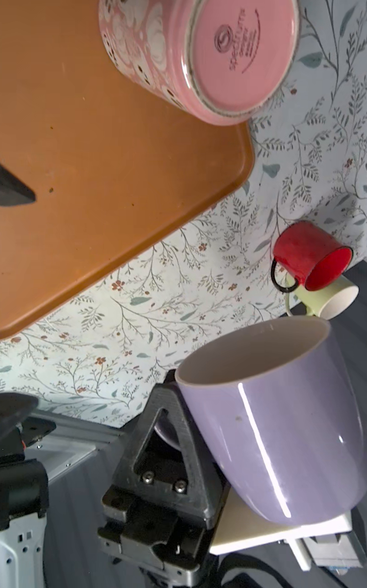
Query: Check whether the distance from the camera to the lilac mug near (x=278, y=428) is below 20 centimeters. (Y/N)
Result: Y
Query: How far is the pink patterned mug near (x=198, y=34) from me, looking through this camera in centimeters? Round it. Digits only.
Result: 17
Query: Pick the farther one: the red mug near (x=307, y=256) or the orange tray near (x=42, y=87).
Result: red mug
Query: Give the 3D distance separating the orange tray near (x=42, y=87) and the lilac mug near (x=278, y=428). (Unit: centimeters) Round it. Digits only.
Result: 29
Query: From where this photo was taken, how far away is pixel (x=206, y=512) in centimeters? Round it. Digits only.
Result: 18
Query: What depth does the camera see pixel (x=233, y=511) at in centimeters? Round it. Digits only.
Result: 20
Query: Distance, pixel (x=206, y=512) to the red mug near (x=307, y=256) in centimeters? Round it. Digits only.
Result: 38
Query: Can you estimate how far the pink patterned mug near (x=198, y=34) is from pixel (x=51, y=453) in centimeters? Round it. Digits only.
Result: 74
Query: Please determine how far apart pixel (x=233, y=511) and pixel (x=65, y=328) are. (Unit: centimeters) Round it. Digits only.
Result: 32
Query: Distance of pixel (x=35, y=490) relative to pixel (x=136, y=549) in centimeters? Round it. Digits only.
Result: 32
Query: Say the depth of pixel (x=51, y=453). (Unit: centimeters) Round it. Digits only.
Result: 66
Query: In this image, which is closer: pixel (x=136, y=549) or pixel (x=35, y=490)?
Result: pixel (x=136, y=549)
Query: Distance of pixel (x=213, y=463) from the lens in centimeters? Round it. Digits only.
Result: 19
